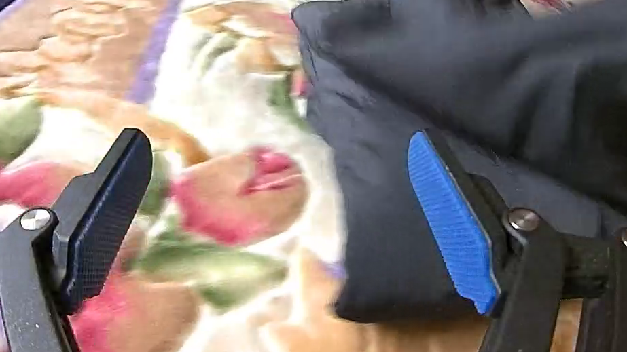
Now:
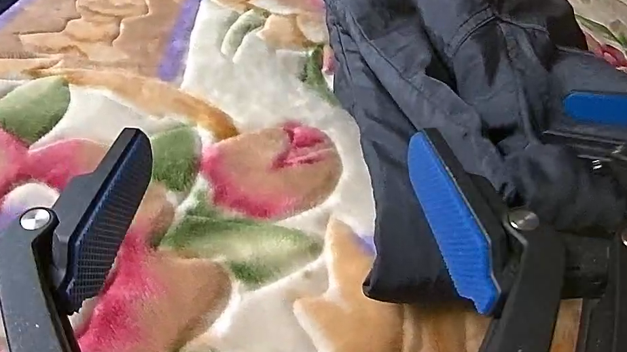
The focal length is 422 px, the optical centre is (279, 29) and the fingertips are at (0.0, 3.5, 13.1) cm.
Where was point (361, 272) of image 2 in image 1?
[326, 296]
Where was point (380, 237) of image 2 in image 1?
[350, 259]
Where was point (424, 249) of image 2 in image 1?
[394, 269]
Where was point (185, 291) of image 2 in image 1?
[156, 315]
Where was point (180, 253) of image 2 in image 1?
[151, 277]
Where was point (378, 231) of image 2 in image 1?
[348, 254]
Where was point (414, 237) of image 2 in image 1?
[385, 257]
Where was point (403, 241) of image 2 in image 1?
[374, 261]
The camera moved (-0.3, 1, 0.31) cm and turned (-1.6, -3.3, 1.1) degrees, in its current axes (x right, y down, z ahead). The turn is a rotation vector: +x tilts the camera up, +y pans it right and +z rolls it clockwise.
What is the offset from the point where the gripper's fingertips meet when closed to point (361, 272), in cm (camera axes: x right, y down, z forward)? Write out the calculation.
Match in image 1: (326, 296)
Lens distortion: too large to triangulate
Depth ≈ 16.4 cm
Right of the camera ≈ 3.7 cm
Down from the camera ≈ 10.9 cm
Offset = (right, down, depth) - fingertips = (3.7, 10.9, 16.4) - (0.0, 3.5, 13.1) = (3.7, 7.4, 3.3) cm
Between the fingers? no
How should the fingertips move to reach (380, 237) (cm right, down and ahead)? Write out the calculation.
Match in image 1: (350, 259)
Lens distortion: too large to triangulate
Depth ≈ 14.5 cm
Right of the camera ≈ 3.9 cm
Down from the camera ≈ 8.0 cm
Offset = (right, down, depth) - fingertips = (3.9, 8.0, 14.5) - (0.0, 3.5, 13.1) = (3.9, 4.5, 1.4) cm
Between the fingers? no
